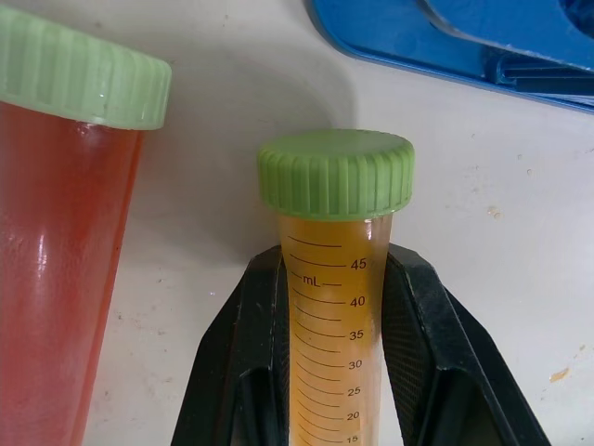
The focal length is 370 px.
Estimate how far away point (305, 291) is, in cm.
8.7
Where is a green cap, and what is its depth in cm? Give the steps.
Position in the image: (60, 72)
Opposite edges: (66, 117), (89, 36)
Span in the image = sqrt((89 - 66)^2 + (117 - 36)^2) = 84 px
Physical span: about 1.4 cm
Distance from the camera = focal length * physical span / span in the image = 370 * 1.4 / 84 = 6.2 cm
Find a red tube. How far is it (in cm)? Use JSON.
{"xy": [44, 375], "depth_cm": 9.0}
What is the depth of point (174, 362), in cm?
11.2
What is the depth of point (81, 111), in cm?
6.3
